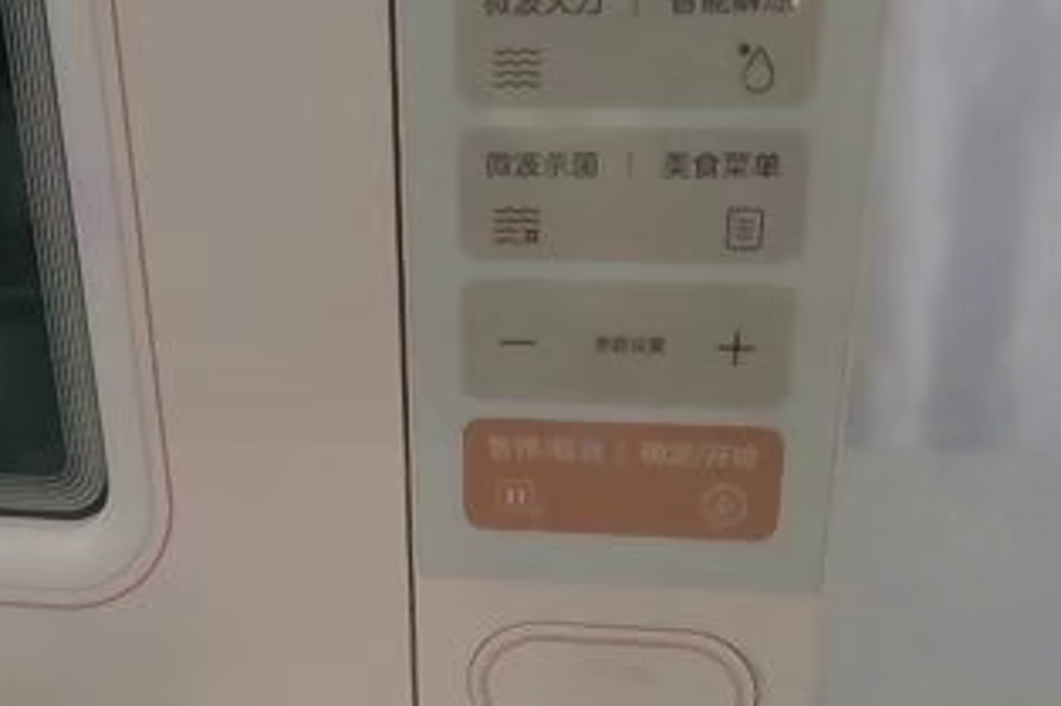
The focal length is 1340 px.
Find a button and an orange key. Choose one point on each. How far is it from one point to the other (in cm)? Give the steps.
Button: at (613, 694), depth ≈ 26.9 cm
Orange key: at (620, 481), depth ≈ 24.9 cm
Gap across the image ≈ 4.3 cm
Depth gap = 26.9 - 24.9 = 2.0 cm
Straight-line distance = √(gap across the image² + depth gap²) = √(4.3² + 2.0²) = 4.7 cm
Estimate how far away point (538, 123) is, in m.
0.223
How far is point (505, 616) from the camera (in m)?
0.265
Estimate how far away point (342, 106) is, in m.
0.228
